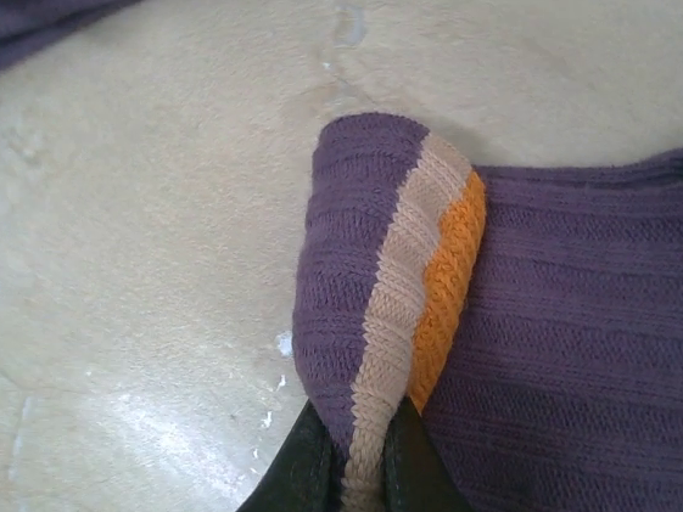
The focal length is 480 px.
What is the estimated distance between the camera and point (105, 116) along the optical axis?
5.78 inches

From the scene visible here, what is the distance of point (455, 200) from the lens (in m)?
0.096

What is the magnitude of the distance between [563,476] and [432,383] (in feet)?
0.102

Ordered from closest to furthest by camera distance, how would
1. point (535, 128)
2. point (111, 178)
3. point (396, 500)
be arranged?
point (396, 500)
point (535, 128)
point (111, 178)

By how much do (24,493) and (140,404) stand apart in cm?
4.0

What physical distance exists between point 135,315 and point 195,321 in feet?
0.059

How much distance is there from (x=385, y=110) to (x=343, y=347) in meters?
0.074

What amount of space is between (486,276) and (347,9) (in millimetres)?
87

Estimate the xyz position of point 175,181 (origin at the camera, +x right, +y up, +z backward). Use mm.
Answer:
(-47, 21, -137)

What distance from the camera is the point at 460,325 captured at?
0.345 ft

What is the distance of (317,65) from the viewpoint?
0.443 feet

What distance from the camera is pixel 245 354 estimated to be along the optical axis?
123mm

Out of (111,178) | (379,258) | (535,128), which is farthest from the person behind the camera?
(111,178)

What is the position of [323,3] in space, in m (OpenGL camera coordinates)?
(-0.005, 0.073, -0.139)

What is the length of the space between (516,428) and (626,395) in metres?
0.022

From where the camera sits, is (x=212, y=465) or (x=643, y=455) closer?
(x=643, y=455)

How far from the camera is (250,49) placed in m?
0.141

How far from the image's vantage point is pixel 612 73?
11.7 centimetres

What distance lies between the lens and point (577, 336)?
9.7cm

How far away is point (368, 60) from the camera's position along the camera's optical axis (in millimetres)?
132

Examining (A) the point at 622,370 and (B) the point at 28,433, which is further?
(B) the point at 28,433

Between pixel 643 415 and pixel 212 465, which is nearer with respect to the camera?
pixel 643 415

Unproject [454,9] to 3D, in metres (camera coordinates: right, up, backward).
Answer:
(0.031, 0.067, -0.130)
